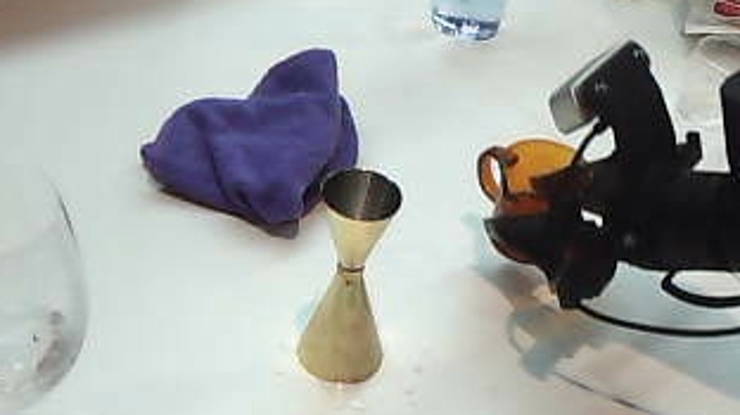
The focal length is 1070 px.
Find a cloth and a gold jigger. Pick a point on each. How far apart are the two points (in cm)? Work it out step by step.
Cloth: pixel (252, 155), depth ≈ 72.7 cm
Gold jigger: pixel (337, 349), depth ≈ 62.9 cm
Offset in the image plane ≈ 14.3 cm
Depth offset = 72.7 - 62.9 = 9.8 cm
Distance = √(offset in the image plane² + depth offset²) = √(14.3² + 9.8²) = 17.3 cm
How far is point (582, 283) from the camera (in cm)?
60.7
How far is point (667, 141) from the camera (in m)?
0.62
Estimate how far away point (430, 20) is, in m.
0.95
